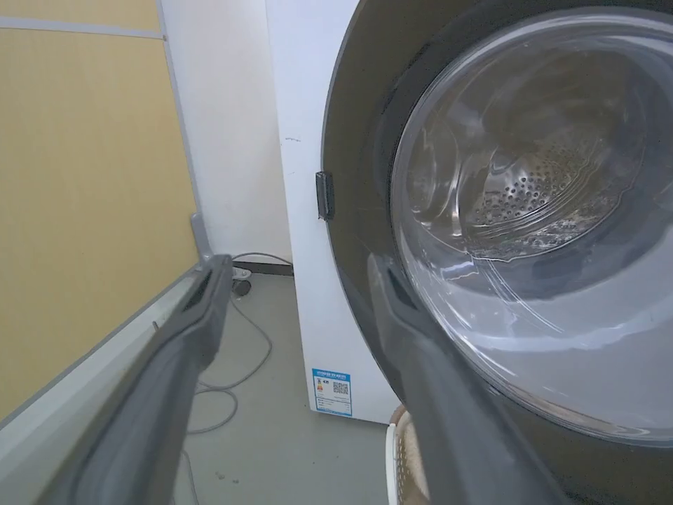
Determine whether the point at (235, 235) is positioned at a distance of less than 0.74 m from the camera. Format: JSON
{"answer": false}
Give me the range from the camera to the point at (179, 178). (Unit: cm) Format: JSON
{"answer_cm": 102.7}
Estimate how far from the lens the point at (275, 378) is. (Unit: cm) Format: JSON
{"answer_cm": 79.2}
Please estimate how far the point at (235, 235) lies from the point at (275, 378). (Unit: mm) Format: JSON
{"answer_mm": 568}
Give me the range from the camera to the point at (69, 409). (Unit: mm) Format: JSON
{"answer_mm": 728}
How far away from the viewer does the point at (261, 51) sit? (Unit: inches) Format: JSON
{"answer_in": 34.8}
